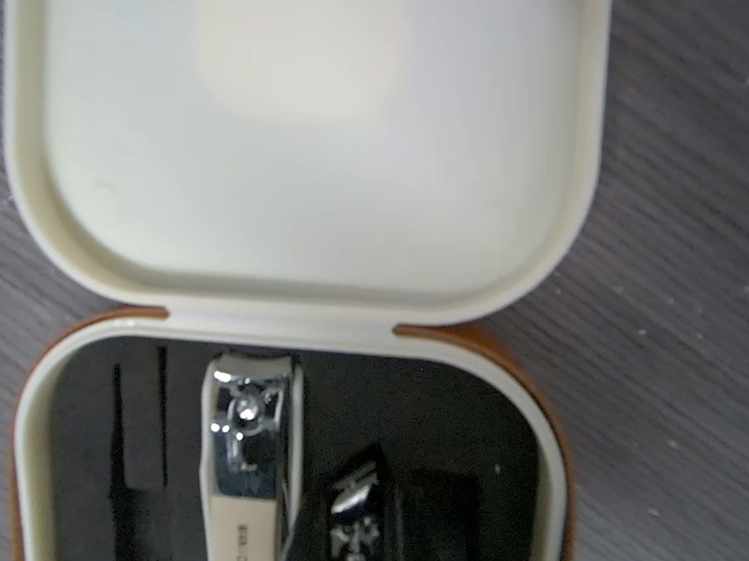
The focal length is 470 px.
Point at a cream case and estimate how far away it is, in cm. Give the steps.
Location: (305, 80)
Opposite edges: (36, 240), (572, 240)
Span in the image = 572 - 36 = 536 px
Physical span ≈ 11.1 cm
Distance = focal length · physical span / span in the image = 470 · 11.1 / 536 = 9.7 cm
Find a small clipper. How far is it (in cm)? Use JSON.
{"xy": [253, 388], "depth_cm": 8.6}
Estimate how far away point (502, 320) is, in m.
0.10
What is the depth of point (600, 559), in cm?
10.6
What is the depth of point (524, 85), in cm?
9.0
